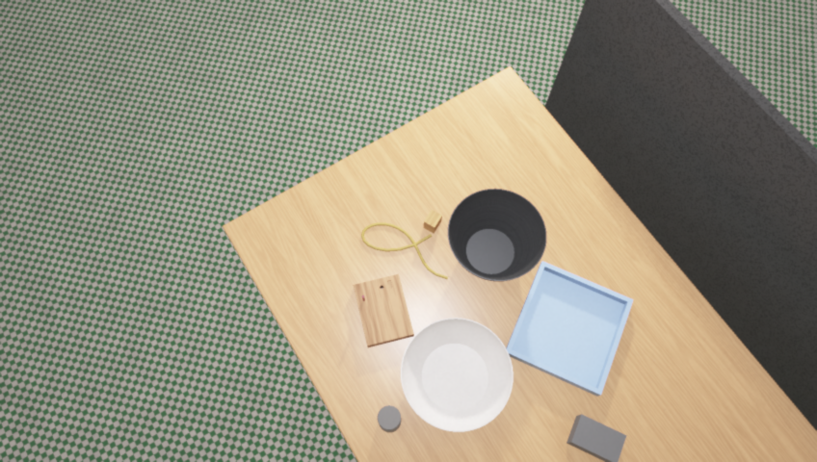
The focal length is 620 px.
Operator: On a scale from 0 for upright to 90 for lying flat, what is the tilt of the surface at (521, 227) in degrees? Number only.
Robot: 25
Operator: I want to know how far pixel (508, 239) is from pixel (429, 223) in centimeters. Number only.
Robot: 15
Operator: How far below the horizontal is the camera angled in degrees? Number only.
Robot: 69
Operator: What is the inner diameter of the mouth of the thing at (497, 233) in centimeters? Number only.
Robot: 16
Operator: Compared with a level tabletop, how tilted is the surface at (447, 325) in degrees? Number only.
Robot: 53
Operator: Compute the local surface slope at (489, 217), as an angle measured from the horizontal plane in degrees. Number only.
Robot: 63
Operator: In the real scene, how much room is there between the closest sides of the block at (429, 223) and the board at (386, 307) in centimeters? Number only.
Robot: 10
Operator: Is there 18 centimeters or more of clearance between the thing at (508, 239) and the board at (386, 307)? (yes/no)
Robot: no
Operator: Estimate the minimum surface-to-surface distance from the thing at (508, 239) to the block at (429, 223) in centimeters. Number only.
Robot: 4
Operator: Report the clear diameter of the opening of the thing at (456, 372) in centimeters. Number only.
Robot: 18
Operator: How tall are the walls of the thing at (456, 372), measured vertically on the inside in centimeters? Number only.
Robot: 4
